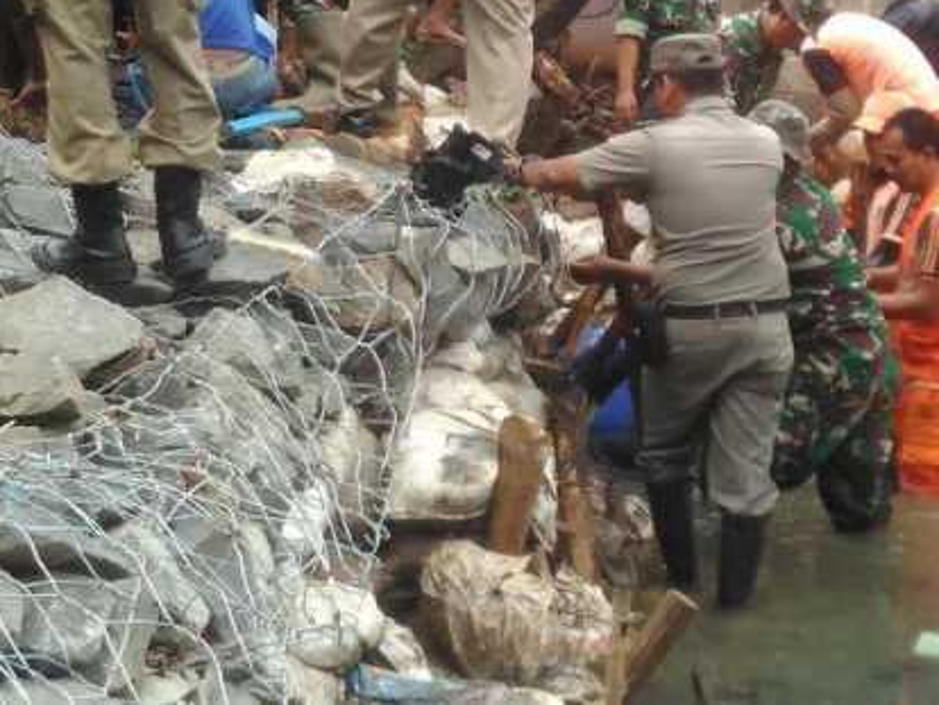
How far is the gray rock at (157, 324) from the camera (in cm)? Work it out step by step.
Endpoints: (142, 306), (183, 338)
True size ~ 11.7 cm
Size in the image = sqrt((183 - 142)**2 + (338 - 306)**2) = 52 px
Focal length ~ 2280 px
Depth = focal length * true size / size in the image = 2280 * 11.7 / 52 = 513.0 cm
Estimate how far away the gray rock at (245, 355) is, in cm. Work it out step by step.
Endpoints: (196, 323), (301, 383)
True size ~ 26.6 cm
Size in the image = sqrt((301 - 196)**2 + (383 - 323)**2) = 121 px
Depth = focal length * true size / size in the image = 2280 * 26.6 / 121 = 501.2 cm
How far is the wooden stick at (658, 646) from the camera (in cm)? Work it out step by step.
Endpoints: (697, 602), (623, 702)
True size ~ 30.4 cm
Size in the image = sqrt((697 - 623)**2 + (702 - 602)**2) = 124 px
Depth = focal length * true size / size in the image = 2280 * 30.4 / 124 = 559.0 cm
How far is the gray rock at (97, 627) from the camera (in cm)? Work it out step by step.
Endpoints: (23, 631), (156, 631)
True size ~ 20.6 cm
Size in the image = 156 - 23 = 133 px
Depth = focal length * true size / size in the image = 2280 * 20.6 / 133 = 353.1 cm
